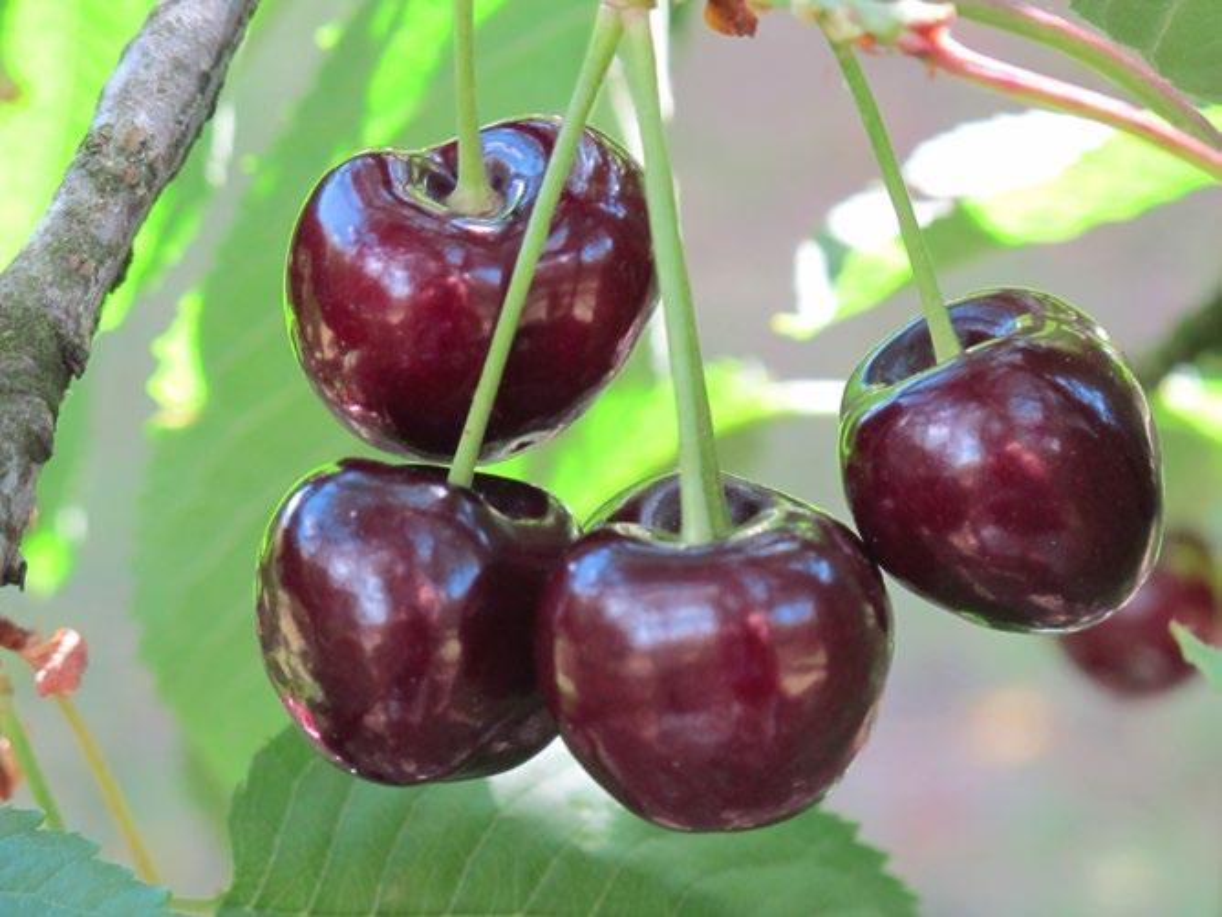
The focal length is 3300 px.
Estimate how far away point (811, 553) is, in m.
0.22
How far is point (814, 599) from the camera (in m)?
0.22
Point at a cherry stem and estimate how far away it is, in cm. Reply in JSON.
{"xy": [899, 204], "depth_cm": 23.1}
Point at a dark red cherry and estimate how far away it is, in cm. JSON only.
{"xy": [452, 286], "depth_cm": 23.4}
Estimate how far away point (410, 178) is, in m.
0.24
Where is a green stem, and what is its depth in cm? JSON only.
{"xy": [674, 297], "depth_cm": 22.1}
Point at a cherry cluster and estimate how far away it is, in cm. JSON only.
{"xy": [632, 593], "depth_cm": 21.6}
